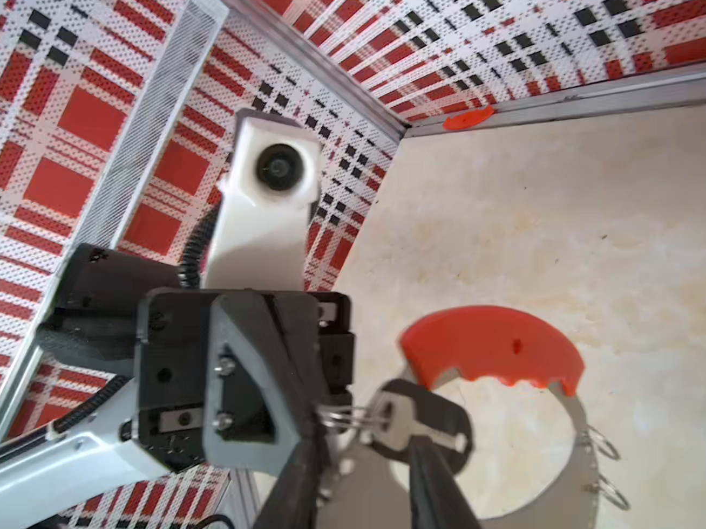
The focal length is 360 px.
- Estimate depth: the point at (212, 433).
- 151 mm
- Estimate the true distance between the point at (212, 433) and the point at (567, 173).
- 425 mm
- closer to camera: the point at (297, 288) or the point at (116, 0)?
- the point at (297, 288)
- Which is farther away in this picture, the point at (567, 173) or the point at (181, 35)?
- the point at (181, 35)
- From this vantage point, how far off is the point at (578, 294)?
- 346 mm
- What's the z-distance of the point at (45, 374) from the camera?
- 633 mm
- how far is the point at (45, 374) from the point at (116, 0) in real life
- 587 mm
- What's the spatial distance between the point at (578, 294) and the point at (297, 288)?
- 293 mm
